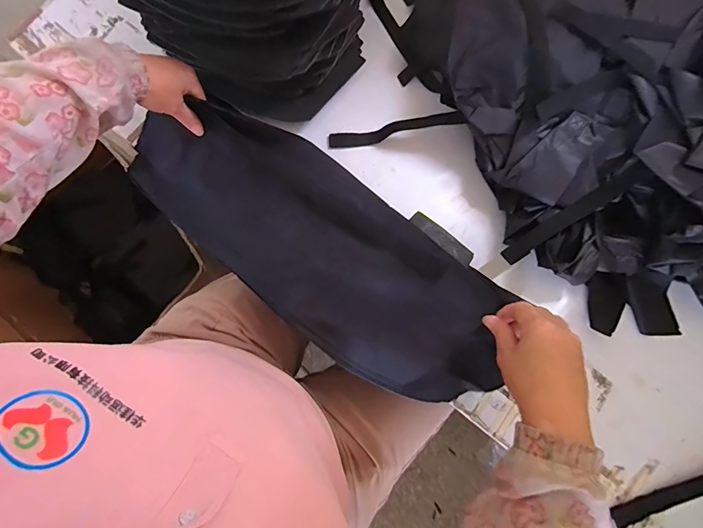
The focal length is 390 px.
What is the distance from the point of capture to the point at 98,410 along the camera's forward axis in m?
0.233

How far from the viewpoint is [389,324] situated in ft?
1.632

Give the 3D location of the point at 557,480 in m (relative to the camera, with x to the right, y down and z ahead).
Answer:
(0.159, 0.167, 0.327)

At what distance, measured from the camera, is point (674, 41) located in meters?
0.462

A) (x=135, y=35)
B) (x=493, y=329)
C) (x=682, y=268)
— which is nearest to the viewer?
(x=493, y=329)

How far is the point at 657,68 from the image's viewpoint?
468mm

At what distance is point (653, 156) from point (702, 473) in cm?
38.6

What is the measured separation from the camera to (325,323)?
500 mm

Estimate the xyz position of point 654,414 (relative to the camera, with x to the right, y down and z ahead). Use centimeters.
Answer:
(37.9, 18.8, 53.4)

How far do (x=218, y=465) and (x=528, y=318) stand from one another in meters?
0.312

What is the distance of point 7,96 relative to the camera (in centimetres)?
29.6

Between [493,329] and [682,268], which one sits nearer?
[493,329]

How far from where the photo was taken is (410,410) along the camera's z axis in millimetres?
589

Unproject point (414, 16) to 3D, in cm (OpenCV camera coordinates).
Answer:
(9.5, -38.2, 59.1)

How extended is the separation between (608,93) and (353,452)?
54.7 cm

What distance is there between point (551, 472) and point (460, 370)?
0.506 ft

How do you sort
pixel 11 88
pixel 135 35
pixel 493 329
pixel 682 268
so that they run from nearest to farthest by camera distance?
pixel 11 88
pixel 493 329
pixel 682 268
pixel 135 35

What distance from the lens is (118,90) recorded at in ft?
1.144

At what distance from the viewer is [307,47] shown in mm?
459

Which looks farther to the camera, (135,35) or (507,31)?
(135,35)

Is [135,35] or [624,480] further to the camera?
[135,35]

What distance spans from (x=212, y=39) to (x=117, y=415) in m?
0.424

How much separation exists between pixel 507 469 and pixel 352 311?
22.9 centimetres
